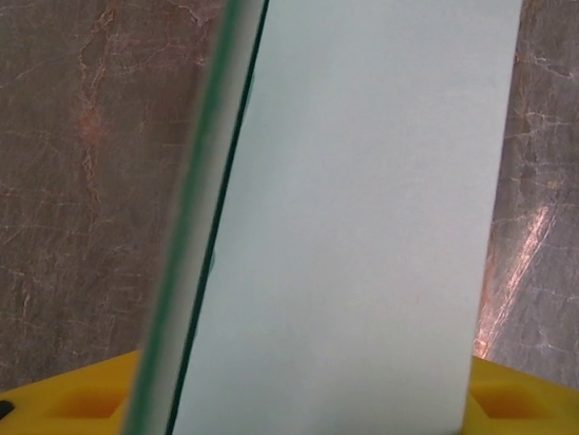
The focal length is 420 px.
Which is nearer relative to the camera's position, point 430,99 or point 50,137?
point 430,99

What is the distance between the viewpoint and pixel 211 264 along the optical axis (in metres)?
0.064

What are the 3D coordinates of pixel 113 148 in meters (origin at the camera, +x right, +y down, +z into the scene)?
(-0.070, -0.028, 0.164)

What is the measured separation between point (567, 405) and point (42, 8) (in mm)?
212

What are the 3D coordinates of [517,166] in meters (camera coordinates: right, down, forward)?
(0.092, -0.021, 0.167)

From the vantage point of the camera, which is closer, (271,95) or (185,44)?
(271,95)

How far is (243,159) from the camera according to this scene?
0.065m

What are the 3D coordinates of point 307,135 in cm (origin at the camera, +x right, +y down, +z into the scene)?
(0.3, -1.3, 6.5)

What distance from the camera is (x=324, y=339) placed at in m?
0.062

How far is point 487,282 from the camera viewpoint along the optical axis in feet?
0.535

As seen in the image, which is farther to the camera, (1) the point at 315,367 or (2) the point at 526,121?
(2) the point at 526,121

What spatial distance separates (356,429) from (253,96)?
0.052 metres

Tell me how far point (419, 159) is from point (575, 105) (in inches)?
5.85

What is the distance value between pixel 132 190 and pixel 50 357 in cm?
7.0

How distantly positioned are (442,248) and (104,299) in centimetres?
13.7

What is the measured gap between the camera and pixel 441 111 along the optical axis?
65mm

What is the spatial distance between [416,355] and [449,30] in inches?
2.03

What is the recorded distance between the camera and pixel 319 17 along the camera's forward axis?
6.7cm

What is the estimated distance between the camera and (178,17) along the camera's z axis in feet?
0.555

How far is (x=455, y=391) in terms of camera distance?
0.200 ft

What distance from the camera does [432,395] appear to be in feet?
0.200
